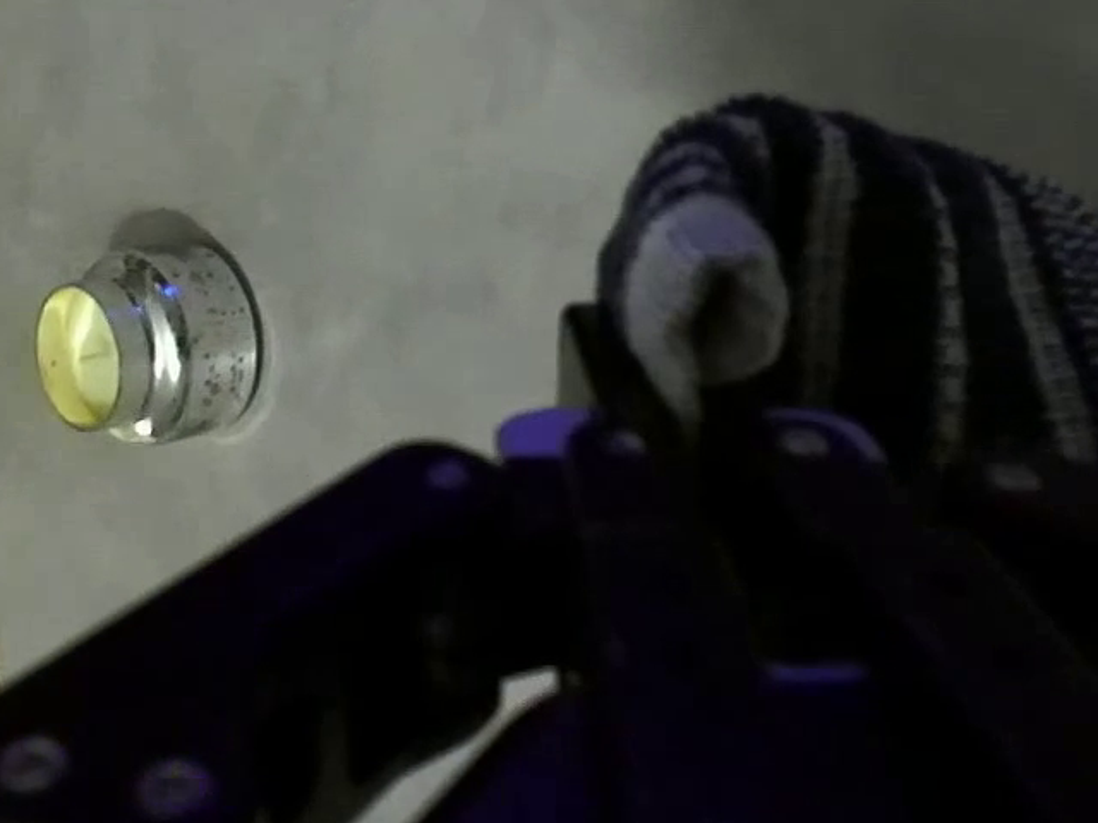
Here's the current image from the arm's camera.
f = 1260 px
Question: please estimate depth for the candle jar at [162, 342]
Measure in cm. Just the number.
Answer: 48.1

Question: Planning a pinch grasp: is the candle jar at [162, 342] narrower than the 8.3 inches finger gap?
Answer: yes

